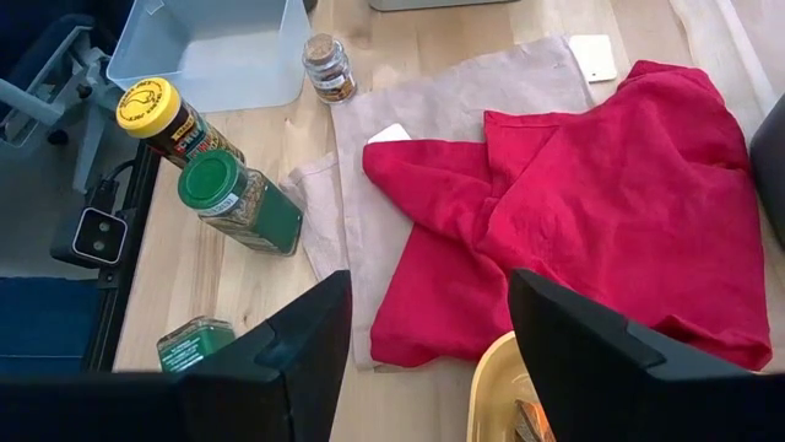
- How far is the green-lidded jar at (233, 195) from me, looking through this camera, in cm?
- Roughly 26.2 cm from the viewpoint.
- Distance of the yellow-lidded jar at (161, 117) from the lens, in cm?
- It's about 29.8 cm away.
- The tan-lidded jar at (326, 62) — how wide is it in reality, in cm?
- Around 4.0 cm, I'd say.
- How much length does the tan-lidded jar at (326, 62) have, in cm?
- That's around 6.2 cm.
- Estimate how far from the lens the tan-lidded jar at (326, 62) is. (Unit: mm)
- Estimated at 356 mm.
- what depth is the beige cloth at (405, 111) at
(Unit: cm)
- Somewhere near 37.7 cm.
